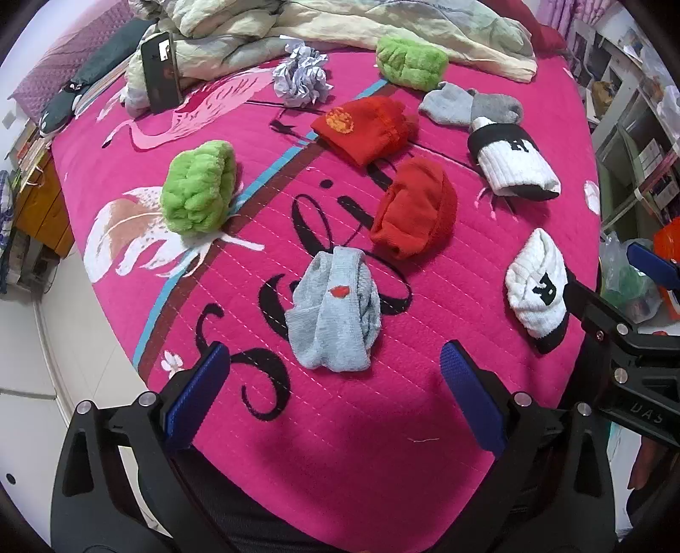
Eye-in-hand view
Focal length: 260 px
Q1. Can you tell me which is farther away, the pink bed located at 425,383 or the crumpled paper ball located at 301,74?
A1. the crumpled paper ball

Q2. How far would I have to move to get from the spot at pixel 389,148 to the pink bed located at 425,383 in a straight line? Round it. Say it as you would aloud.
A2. seven inches

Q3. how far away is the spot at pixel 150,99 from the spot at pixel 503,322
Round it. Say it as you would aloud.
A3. twenty-four inches

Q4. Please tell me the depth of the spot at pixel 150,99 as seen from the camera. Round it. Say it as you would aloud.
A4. twelve inches

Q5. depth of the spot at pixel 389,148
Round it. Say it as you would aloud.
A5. eight inches

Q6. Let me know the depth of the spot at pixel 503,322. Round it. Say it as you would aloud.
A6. six inches

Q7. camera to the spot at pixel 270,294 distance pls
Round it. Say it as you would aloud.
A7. seven inches

